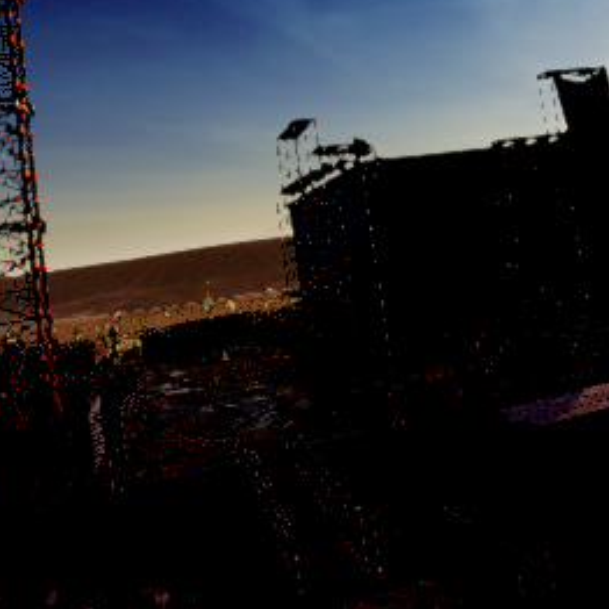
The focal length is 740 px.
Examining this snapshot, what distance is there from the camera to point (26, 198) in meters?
32.0

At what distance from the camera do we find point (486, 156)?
43.3 m

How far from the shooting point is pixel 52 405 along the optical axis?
3237 centimetres

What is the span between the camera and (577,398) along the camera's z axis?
634 inches
